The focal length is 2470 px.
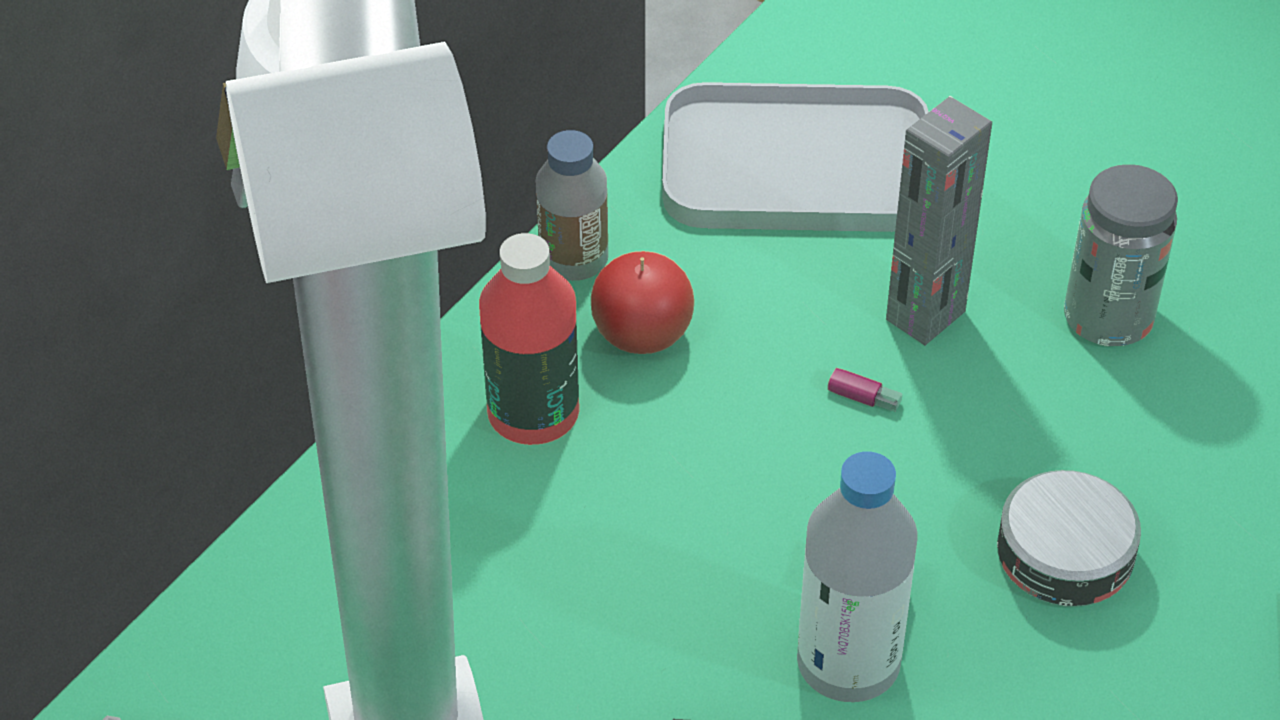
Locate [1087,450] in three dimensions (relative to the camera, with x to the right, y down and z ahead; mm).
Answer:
(289, 58, 1592)

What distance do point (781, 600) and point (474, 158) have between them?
72.6 centimetres

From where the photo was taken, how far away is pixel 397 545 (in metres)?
1.064

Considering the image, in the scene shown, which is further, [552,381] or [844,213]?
[844,213]

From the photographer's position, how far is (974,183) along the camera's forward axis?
156.9 centimetres

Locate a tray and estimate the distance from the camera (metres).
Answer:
(786,155), 1.768 metres

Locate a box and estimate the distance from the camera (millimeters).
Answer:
[937,219], 1563 millimeters

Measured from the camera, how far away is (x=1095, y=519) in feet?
4.959

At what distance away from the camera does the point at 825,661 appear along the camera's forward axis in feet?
4.735

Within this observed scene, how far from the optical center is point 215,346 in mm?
2006

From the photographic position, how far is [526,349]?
5.010 feet

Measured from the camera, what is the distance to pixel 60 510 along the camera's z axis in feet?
6.308

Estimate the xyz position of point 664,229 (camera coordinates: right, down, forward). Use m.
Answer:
(0.017, -0.091, 1.724)

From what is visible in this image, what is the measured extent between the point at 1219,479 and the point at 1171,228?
0.163m

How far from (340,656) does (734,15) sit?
5.929ft

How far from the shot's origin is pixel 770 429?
1.605 meters

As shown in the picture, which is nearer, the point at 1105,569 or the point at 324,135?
the point at 324,135

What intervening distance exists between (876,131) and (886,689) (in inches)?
18.87

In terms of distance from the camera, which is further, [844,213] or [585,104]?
[585,104]
